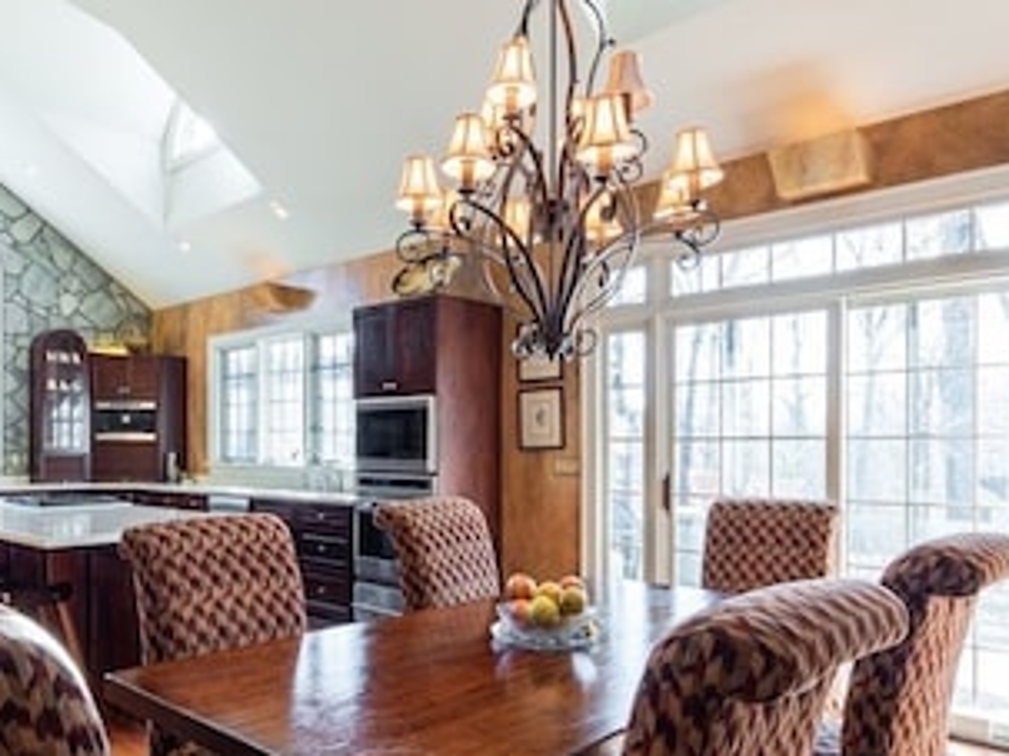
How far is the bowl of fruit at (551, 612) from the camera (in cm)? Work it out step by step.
Endpoints: (490, 629), (600, 629)
True size ≈ 27.4 cm
Size in the image = 600 - 490 = 110 px
Focal length ≈ 880 px
Depth = focal length × true size / size in the image = 880 × 27.4 / 110 = 219.2 cm
